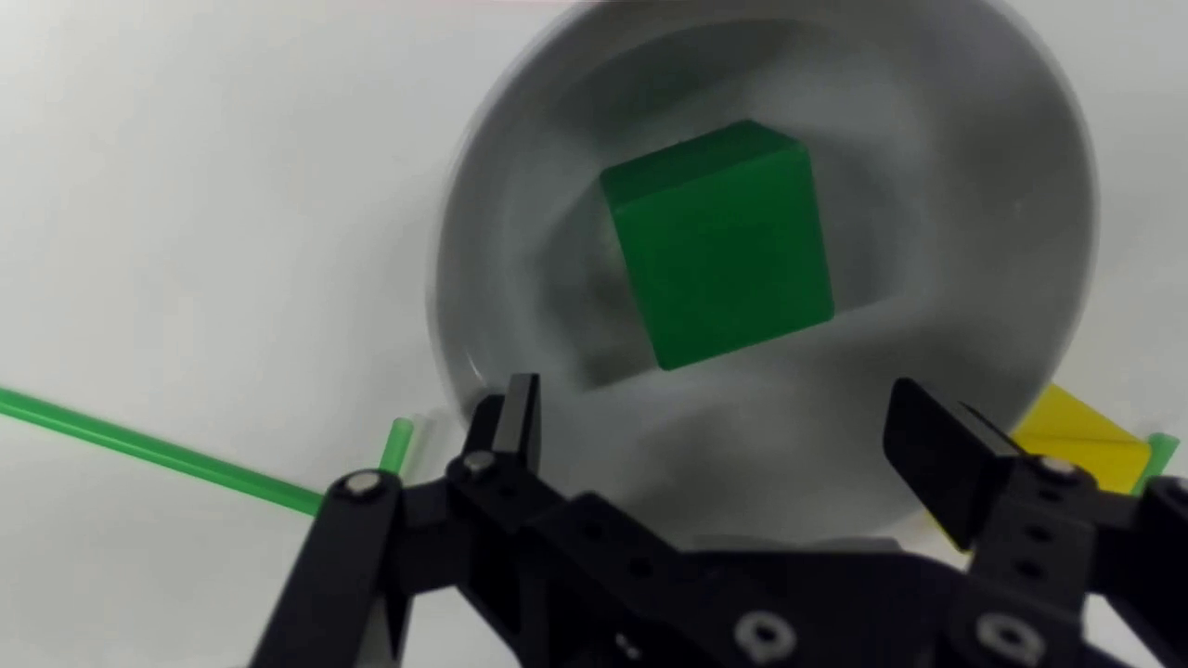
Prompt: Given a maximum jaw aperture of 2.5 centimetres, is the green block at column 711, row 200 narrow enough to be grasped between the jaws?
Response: No.

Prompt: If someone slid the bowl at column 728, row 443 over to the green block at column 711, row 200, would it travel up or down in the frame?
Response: Up.

